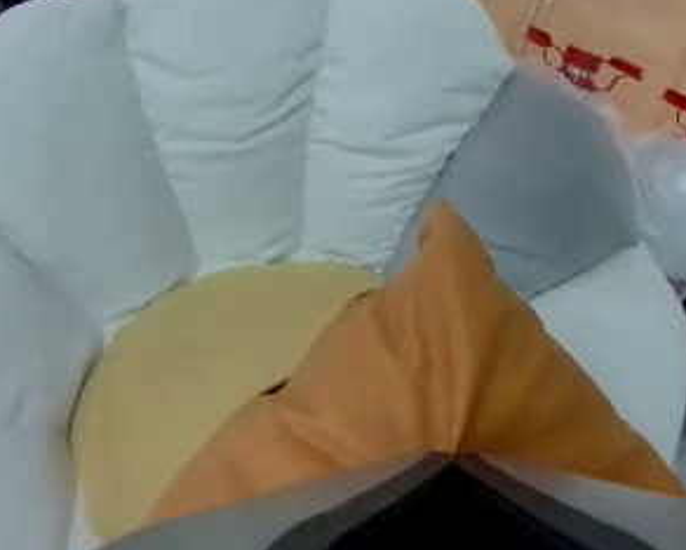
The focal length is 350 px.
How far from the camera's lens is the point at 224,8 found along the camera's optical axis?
327mm

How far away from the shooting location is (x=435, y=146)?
1.225 ft

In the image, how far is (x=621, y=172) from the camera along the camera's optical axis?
0.320 meters

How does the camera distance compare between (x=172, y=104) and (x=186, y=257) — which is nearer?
(x=172, y=104)

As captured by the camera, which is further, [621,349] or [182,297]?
[182,297]

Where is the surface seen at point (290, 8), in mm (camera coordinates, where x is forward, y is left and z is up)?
(339, 72, 283)

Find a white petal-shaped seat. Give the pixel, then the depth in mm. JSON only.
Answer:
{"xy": [254, 116], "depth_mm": 366}

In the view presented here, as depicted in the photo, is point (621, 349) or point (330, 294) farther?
point (330, 294)

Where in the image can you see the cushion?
(442, 367)

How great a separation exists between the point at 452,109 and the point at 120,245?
0.384m

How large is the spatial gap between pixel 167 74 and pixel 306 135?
16.0 cm

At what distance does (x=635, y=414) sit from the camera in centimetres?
25.4

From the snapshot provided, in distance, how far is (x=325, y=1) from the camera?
34.8cm

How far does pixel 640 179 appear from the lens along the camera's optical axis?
0.427 m

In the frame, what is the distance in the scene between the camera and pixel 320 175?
405 millimetres

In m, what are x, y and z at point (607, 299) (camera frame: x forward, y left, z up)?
(0.309, -0.280, -0.028)

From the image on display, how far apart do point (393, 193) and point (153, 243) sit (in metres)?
0.271

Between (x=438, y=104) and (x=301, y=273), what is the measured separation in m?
0.249

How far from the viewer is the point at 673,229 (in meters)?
0.402
